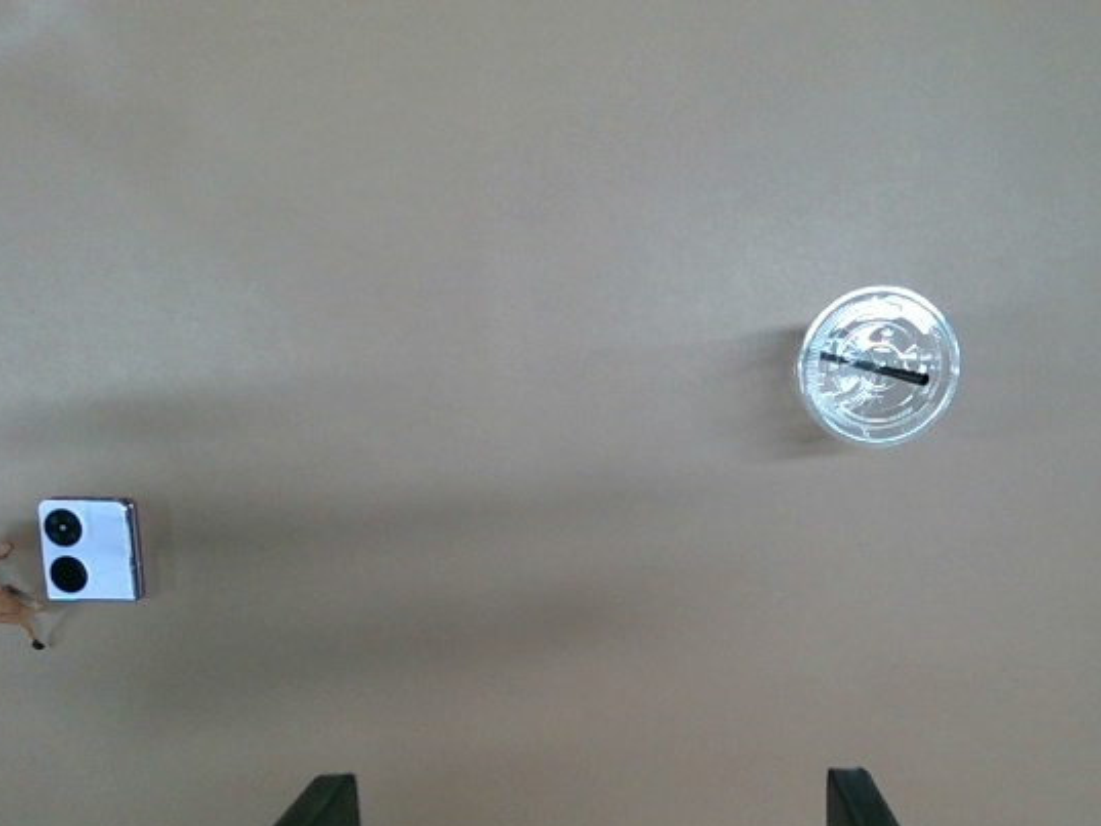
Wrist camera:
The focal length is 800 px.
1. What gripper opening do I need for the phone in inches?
3.2 inches
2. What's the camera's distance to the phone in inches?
25.9 inches
